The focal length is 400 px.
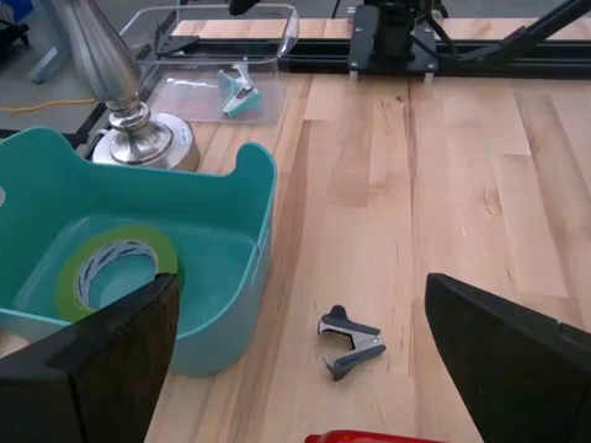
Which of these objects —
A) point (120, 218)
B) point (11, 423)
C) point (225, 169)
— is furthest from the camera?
point (225, 169)

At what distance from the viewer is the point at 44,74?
2.346m

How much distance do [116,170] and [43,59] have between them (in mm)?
2650

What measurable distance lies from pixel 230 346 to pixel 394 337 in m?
0.144

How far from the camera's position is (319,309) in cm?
36.9

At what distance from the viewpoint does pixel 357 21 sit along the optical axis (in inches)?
26.44

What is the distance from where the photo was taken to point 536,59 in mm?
584

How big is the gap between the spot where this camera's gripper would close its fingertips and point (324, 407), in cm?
24.1

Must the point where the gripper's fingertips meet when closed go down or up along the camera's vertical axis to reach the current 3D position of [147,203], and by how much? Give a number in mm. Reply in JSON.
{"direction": "up", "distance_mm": 39}

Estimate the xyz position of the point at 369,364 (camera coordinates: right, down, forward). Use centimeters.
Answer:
(6.1, 11.9, 33.4)

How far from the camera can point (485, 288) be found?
376mm

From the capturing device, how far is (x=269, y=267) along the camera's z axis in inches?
15.09

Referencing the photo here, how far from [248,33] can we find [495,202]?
0.518 m

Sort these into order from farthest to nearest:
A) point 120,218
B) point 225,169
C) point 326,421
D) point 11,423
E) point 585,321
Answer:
point 225,169 > point 120,218 > point 585,321 > point 326,421 > point 11,423

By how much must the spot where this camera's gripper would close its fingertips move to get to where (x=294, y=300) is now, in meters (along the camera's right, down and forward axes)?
(-0.004, 0.055, 0.266)

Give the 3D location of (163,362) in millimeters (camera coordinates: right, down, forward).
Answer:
(-31, 33, 91)

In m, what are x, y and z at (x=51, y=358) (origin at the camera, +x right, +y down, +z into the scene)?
(-0.038, 0.021, 0.059)

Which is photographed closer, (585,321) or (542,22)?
(585,321)

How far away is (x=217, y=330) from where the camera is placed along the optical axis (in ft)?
0.812

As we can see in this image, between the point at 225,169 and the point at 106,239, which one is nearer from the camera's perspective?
the point at 106,239

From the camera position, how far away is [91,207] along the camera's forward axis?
0.434 m

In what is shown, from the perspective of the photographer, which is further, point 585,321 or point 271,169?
point 585,321

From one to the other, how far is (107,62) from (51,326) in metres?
0.262

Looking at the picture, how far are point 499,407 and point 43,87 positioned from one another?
279.7 centimetres

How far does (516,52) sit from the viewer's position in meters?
0.563

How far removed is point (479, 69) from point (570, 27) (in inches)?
7.99

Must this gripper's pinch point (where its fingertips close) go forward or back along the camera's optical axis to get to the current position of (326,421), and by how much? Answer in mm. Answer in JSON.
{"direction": "forward", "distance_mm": 198}
